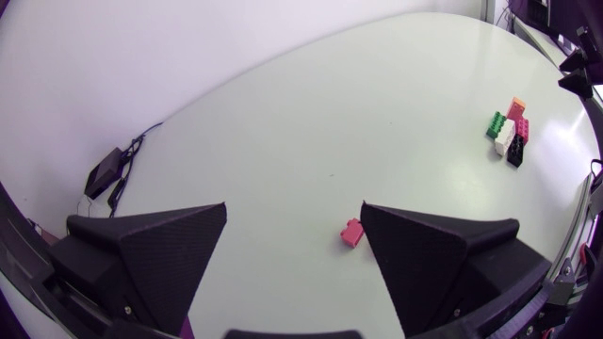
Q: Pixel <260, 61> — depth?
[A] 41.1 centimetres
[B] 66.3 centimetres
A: [B]
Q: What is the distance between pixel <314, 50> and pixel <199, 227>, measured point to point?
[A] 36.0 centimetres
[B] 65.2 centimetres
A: [B]
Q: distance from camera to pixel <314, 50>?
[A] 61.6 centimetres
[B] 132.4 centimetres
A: [A]
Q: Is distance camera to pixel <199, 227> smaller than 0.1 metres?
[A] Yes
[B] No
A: [A]
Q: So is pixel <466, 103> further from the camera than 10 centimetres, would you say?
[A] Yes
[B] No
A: [A]
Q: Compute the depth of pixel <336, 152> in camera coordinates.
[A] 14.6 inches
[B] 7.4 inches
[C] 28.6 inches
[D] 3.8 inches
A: [A]
